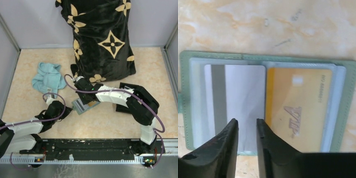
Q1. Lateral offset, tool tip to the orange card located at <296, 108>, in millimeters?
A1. right by 46 millimeters

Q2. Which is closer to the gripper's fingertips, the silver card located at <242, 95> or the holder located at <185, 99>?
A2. the silver card

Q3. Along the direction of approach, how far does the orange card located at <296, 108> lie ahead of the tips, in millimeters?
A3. 22 millimeters

